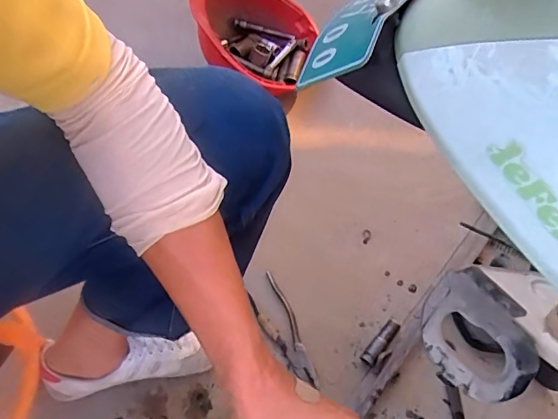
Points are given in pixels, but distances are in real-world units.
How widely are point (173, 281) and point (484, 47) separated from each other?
262 millimetres

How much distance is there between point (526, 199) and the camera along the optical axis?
10.85 inches

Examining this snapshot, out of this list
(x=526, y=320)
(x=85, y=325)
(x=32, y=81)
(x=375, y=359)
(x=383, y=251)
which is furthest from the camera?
(x=383, y=251)

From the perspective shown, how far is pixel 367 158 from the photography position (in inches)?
33.18

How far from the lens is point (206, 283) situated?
352 mm

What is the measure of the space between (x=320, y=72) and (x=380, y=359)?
489mm

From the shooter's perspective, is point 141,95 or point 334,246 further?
point 334,246

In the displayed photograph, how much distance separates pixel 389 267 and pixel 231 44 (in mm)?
491

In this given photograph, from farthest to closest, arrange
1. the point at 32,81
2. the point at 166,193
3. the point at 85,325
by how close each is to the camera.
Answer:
the point at 85,325 → the point at 166,193 → the point at 32,81

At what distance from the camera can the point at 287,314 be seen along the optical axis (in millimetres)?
760

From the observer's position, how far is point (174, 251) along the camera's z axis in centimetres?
35.3

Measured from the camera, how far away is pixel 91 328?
2.041 feet

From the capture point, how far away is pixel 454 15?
320 mm

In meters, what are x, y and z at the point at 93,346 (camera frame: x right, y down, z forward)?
(-0.239, 0.176, 0.628)

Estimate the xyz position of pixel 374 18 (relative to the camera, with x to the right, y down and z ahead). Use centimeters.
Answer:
(6.4, -12.8, 32.8)

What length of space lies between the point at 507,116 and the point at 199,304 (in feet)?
0.78

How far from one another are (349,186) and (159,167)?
1.727 ft

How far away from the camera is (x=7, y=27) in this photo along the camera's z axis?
273mm

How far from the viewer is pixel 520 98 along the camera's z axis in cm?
26.3

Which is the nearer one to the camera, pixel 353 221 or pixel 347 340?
pixel 347 340

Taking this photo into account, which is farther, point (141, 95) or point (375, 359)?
point (375, 359)

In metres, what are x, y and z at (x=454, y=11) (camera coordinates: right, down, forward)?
(0.115, -0.129, 0.318)

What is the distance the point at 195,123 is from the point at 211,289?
0.503 ft
